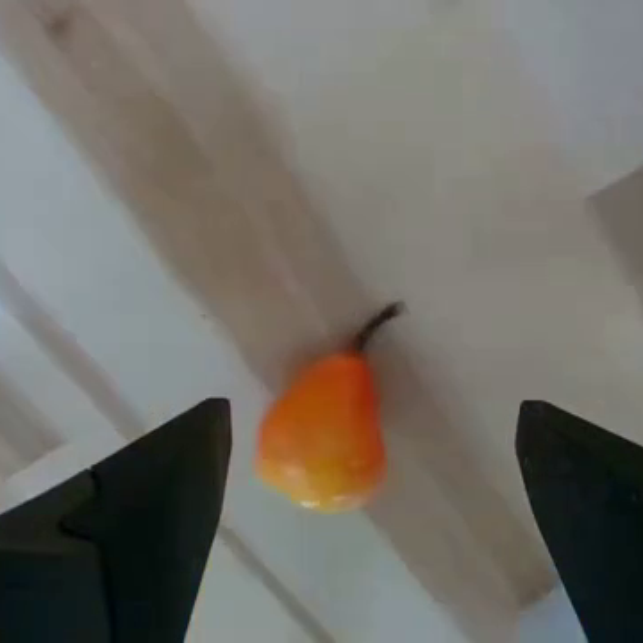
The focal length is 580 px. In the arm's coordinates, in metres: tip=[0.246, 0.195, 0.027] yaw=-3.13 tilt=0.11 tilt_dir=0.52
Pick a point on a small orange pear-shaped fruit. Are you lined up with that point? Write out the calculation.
Small orange pear-shaped fruit: pixel (325, 429)
Spot straight below the gripper: (379, 341)
Gap right in the picture ≈ -0.011 m
Gap up in the picture ≈ -0.012 m
Picture right, in the arm's axes = (cos(yaw), sin(yaw)) = (cos(-3.13), sin(-3.13)) = (-1.000, -0.012)
Picture up, in the arm's axes = (-sin(yaw), cos(yaw)) = (0.012, -1.000)
Move = gap right × picture right + gap up × picture up = -0.011 × (-1.000, -0.012) + (-0.012) × (0.012, -1.000) = (0.011, 0.012) m
Goal = tip + move = (0.246, 0.195) + (0.011, 0.012) = (0.257, 0.207) m
Length of the move = √(0.011² + 0.012²) = 0.016 m
Lined up (within 0.02 m)? 0.016 < 0.02, so yes
